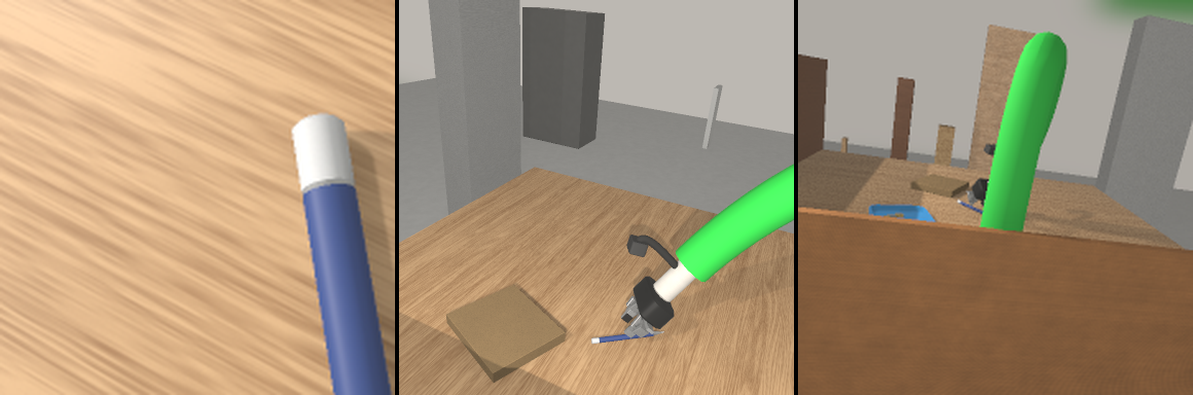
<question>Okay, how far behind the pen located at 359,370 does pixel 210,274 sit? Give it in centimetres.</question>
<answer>2.5</answer>
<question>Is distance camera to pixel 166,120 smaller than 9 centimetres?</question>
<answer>no</answer>
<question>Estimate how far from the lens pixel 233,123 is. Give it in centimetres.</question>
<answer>18.9</answer>
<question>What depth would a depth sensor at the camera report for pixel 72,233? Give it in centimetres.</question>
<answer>19.4</answer>
